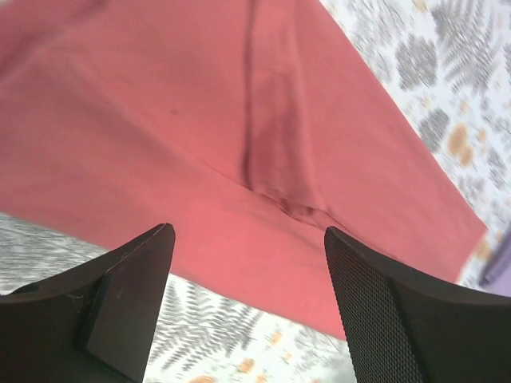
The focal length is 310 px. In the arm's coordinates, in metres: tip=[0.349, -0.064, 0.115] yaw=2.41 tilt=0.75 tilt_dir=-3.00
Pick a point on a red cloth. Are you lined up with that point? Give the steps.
Red cloth: pixel (235, 123)
Spot straight below the gripper: (178, 180)
Gap right in the picture ≈ 0.046 m
Gap up in the picture ≈ 0.039 m
Picture right, in the arm's axes = (cos(yaw), sin(yaw)) = (cos(2.41), sin(2.41)) = (-0.744, 0.668)
Picture up, in the arm's axes = (-sin(yaw), cos(yaw)) = (-0.668, -0.744)
Move = gap right × picture right + gap up × picture up = 0.046 × (-0.744, 0.668) + 0.039 × (-0.668, -0.744) = (-0.060, 0.002) m
Goal = tip + move = (0.349, -0.064) + (-0.060, 0.002) = (0.289, -0.062) m
Length of the move = √((-0.060)² + 0.002²) = 0.060 m
Lined up (within 0.02 m)? 0.060 ≥ 0.02, so no
